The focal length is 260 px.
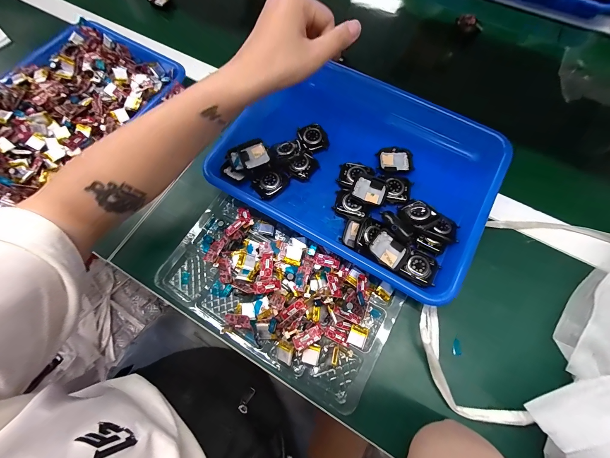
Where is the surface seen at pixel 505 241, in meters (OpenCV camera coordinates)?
(0.247, 0.015, 0.317)

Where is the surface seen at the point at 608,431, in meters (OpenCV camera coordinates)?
(0.234, 0.156, 0.197)

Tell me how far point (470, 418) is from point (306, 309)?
0.19 m

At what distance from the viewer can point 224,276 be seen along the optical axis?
0.990 feet

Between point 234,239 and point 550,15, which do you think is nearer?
point 234,239

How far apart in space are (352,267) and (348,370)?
10.9cm

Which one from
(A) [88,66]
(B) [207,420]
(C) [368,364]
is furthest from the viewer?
(A) [88,66]

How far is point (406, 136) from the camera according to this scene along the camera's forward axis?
0.36m

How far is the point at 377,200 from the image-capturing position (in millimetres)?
308

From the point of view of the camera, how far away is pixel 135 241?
1.138ft

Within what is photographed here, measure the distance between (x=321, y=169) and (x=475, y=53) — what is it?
36.86 inches

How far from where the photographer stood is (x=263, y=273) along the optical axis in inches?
11.47

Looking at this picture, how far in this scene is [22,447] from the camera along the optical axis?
140mm

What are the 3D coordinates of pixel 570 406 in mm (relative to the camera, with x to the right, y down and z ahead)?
(223, 148, 216)

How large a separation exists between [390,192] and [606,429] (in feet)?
0.86

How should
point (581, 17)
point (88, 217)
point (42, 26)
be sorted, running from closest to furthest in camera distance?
point (88, 217) < point (581, 17) < point (42, 26)

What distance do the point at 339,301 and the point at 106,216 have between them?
0.25 metres

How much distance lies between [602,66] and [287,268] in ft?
2.29

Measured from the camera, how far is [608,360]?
0.24 meters

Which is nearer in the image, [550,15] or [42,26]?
[550,15]

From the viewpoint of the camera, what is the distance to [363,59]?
0.91 metres

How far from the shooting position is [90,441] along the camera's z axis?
0.17m

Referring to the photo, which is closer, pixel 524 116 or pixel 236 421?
pixel 236 421
